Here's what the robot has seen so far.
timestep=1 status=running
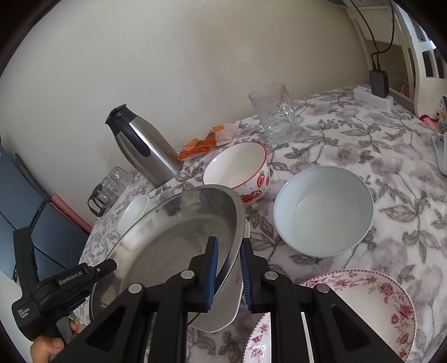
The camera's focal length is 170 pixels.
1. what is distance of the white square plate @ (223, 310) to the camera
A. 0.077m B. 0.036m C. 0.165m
C.
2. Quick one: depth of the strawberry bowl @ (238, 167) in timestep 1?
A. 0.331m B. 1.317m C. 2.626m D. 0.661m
A.
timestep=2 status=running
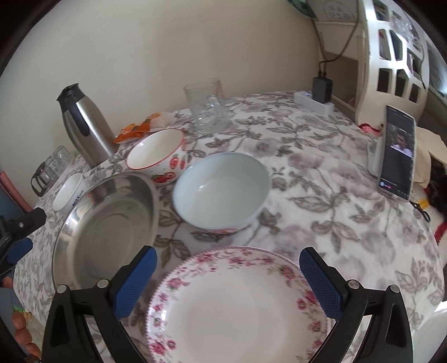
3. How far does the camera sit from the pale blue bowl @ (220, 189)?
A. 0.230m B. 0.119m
A.
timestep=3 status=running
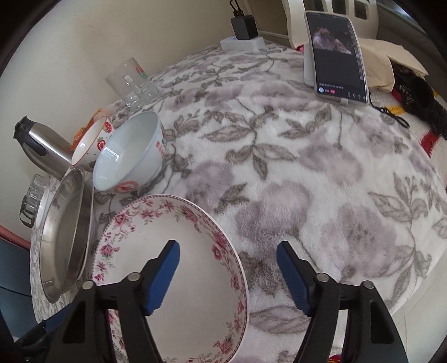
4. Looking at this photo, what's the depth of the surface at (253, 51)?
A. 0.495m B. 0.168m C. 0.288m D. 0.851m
C.
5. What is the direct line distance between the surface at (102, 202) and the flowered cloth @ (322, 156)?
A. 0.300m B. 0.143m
A.
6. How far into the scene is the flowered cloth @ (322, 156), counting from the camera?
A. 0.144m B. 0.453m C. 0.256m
A.
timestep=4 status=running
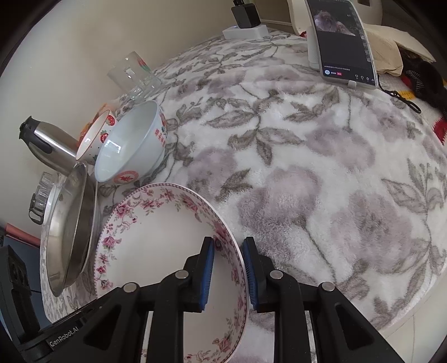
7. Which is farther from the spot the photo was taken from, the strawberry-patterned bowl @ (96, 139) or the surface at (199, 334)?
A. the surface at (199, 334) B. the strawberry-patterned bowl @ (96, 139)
B.
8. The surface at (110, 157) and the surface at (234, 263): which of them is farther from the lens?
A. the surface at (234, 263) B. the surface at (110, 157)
B.
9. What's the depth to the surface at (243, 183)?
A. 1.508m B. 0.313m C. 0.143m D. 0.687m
C.
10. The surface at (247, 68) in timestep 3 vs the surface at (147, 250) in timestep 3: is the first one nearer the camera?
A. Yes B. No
B.
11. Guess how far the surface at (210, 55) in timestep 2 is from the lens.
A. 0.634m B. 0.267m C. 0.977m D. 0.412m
D.
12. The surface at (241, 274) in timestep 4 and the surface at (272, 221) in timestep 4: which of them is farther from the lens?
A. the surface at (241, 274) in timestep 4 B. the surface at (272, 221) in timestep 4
B.
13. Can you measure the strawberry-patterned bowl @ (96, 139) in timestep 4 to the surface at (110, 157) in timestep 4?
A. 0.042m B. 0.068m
B.
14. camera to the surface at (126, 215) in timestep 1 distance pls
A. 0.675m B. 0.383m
B.
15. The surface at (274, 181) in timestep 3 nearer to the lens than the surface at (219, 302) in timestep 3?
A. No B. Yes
A.
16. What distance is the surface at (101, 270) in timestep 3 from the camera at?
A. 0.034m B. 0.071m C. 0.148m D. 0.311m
C.
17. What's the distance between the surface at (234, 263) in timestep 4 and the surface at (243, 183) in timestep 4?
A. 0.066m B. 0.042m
A.
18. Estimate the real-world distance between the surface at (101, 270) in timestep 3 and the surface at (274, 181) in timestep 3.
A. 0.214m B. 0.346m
A.
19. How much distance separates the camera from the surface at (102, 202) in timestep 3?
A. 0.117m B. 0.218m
B.
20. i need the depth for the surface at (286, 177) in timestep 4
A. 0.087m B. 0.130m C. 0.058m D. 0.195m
B.
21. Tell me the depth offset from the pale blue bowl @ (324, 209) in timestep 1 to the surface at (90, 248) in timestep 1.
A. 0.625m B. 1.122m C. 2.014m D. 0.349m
D.
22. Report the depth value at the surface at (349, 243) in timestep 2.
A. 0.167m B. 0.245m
A.
